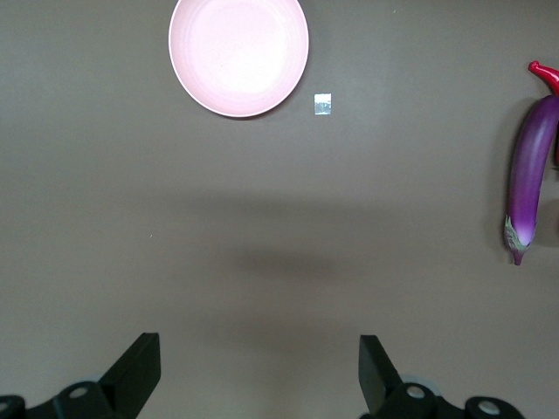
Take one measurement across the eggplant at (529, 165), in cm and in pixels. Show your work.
Actual size ≈ 22.9 cm
Edge pixels: (511, 251), (545, 97)
Size in pixels = √((545 - 511)² + (251 - 97)²) = 158 px
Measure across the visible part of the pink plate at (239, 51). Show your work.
Actual size ≈ 19.3 cm
Edge pixels: (170, 58), (307, 58)
Size in pixels = 307 - 170 = 137 px
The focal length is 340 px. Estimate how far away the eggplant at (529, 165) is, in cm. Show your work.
Distance = focal length × actual size / size in pixels = 340 × 22.9 / 158 = 49.3 cm
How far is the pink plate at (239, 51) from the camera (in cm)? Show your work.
Distance = focal length × actual size / size in pixels = 340 × 19.3 / 137 = 47.9 cm
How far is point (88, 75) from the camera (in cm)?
51.6
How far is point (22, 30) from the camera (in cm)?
50.8
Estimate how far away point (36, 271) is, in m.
0.594
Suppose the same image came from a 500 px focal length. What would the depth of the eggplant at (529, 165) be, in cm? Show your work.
Distance = focal length × actual size / size in pixels = 500 × 22.9 / 158 = 72.5 cm
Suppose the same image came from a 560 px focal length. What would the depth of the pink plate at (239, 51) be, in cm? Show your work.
Distance = focal length × actual size / size in pixels = 560 × 19.3 / 137 = 78.9 cm
